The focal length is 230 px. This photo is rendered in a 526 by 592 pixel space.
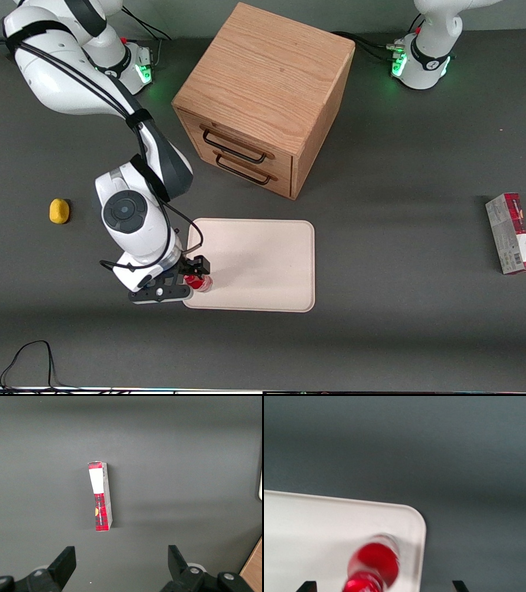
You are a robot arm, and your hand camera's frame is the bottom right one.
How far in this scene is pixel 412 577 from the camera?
326mm

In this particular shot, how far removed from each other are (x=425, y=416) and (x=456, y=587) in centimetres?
27.9

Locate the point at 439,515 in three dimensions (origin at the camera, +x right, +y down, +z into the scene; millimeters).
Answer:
(65, 32, 334)

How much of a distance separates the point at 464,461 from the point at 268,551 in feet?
1.04

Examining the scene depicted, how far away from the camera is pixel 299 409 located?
1.126 feet

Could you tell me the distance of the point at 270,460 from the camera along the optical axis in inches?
13.28

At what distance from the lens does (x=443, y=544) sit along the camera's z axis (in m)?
0.33

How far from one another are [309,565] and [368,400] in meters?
0.26

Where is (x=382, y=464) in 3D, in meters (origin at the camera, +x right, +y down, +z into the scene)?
(-0.019, -0.044, 0.339)

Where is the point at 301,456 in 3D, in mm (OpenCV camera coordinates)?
(-139, -55, 338)

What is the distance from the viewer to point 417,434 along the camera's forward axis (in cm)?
34.3

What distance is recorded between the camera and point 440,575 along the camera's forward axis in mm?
328

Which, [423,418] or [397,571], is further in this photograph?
[423,418]

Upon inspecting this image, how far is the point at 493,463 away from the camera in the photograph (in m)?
0.34

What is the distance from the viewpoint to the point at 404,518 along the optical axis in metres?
0.33

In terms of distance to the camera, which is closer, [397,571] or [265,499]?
[397,571]

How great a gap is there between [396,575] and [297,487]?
0.677ft

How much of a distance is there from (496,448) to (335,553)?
0.29 m

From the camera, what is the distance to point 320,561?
327 mm

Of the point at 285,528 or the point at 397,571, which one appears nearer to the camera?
the point at 397,571

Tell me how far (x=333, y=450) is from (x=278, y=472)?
88 mm
